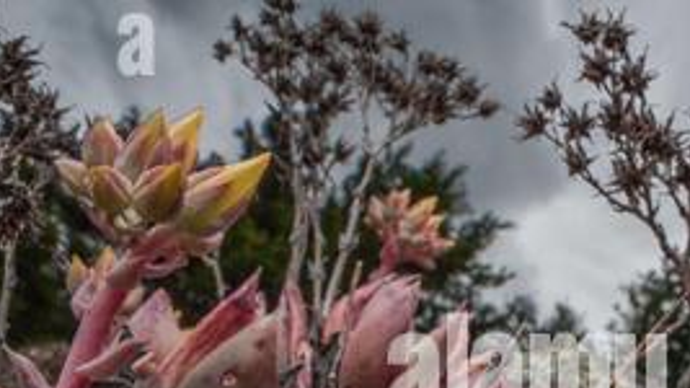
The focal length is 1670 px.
Input: How much length does the flower bud near (220,197) have? Reply in plain English.
Output: Measured end to end, the flower bud near (220,197) is approximately 23 millimeters.
Input: Distance from the succulent plant near (378,373) to the flower bud near (220,197)? Reply in plain English.
Output: The distance separating the flower bud near (220,197) and the succulent plant near (378,373) is roughly 99 millimeters.
Input: Measure the width of the flower bud near (220,197) from the image. Reply in plain English.
Output: The flower bud near (220,197) is approximately 11 millimeters in width.
Input: Of the succulent plant near (378,373) and the flower bud near (220,197), which one is farther from the camera? Reply in plain English.
Output: Checking the flower bud near (220,197) against the succulent plant near (378,373), the farther from the camera turns out to be the succulent plant.
